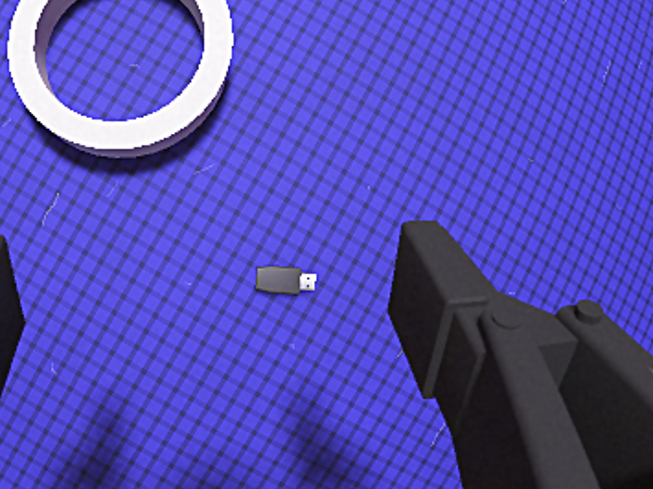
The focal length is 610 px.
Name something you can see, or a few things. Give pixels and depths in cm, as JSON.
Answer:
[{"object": "plug", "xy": [284, 280], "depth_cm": 27.2}]

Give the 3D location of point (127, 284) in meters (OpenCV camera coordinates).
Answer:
(-0.088, 0.018, 0.262)

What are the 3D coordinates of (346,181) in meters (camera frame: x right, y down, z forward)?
(0.010, -0.029, 0.284)

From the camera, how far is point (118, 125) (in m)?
0.24

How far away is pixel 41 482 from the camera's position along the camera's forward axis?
0.826 ft

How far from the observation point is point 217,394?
0.27m

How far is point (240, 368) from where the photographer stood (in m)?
0.27

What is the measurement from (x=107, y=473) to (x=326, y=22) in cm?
24.0

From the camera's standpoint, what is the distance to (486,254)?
29.9cm

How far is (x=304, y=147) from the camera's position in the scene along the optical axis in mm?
280

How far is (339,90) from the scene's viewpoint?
0.28 meters

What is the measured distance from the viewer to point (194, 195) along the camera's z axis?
269mm
